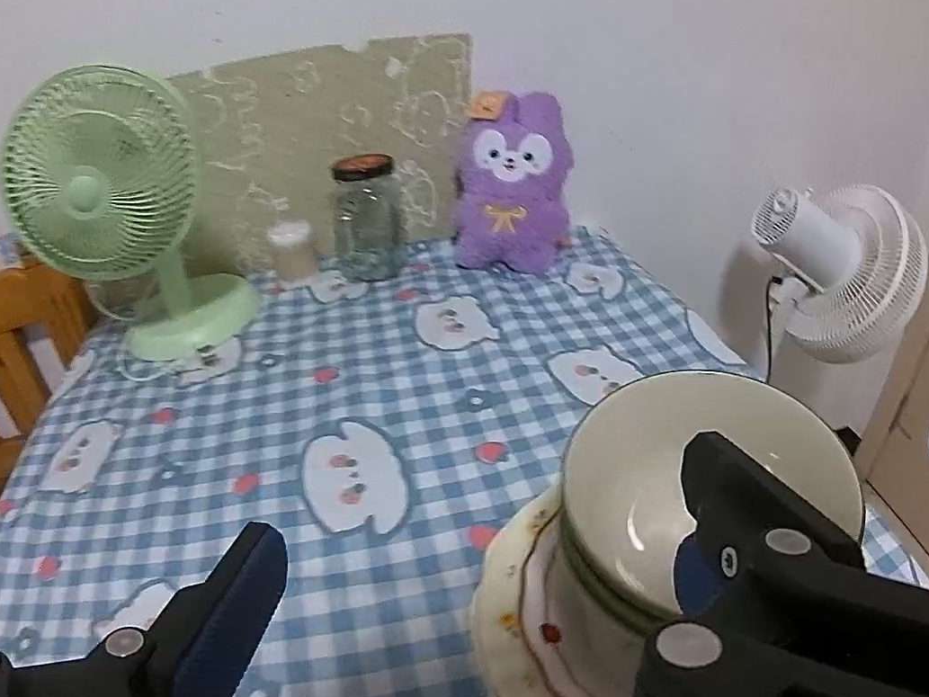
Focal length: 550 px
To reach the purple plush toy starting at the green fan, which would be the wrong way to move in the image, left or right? left
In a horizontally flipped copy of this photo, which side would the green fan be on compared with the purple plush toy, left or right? right
